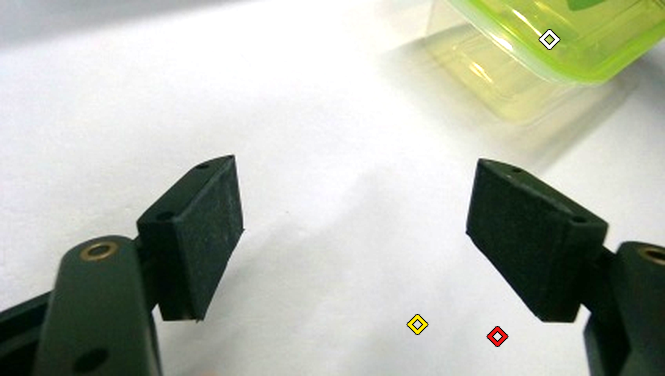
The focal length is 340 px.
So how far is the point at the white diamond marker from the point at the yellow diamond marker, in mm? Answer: About 160 millimeters.
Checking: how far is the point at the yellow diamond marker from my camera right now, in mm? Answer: About 125 millimeters.
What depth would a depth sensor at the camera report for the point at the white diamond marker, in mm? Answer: About 176 millimeters.
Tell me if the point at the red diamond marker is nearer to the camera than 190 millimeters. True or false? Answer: True.
